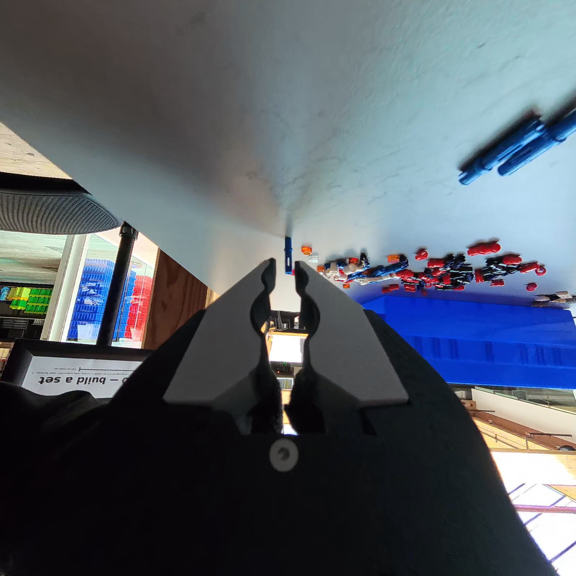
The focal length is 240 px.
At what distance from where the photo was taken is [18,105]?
74 millimetres

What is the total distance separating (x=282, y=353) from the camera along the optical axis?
4052mm

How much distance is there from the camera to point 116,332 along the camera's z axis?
2.892m

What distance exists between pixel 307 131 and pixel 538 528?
309.65 inches

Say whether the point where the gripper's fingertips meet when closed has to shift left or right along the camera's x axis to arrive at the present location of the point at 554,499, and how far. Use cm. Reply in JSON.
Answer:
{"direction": "right", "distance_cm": 531.2}

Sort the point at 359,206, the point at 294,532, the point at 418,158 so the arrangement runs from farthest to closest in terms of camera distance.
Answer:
the point at 359,206 → the point at 418,158 → the point at 294,532

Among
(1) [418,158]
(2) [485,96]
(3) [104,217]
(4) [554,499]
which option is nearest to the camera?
(2) [485,96]

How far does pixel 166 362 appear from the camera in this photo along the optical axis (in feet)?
0.243

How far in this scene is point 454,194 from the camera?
0.340ft

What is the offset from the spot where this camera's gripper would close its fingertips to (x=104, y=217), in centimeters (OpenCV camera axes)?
(-19.1, -5.8, 10.0)

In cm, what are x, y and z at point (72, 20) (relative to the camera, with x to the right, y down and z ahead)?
(-4.7, -5.8, 5.3)

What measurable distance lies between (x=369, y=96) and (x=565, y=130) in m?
0.054

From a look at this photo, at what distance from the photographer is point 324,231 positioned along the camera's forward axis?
147mm

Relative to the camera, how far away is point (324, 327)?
0.087 meters

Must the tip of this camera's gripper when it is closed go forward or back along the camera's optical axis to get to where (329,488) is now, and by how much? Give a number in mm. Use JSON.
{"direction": "back", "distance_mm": 107}

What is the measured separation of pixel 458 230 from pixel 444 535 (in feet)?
0.452

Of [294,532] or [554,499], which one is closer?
[294,532]

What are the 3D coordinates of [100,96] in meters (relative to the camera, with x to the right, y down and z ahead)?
(-0.054, -0.055, 0.070)

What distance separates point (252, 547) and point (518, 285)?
0.305 meters

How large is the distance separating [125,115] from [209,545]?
0.109m

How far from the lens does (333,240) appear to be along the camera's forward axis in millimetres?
158

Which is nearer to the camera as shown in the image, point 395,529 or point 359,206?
point 395,529

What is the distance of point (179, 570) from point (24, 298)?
262.04 inches

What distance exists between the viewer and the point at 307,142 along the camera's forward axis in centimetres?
8.2

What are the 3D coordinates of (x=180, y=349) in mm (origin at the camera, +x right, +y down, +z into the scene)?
(-35, 20, 78)

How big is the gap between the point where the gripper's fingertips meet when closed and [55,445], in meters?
0.232

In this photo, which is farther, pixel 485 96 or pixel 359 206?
pixel 359 206
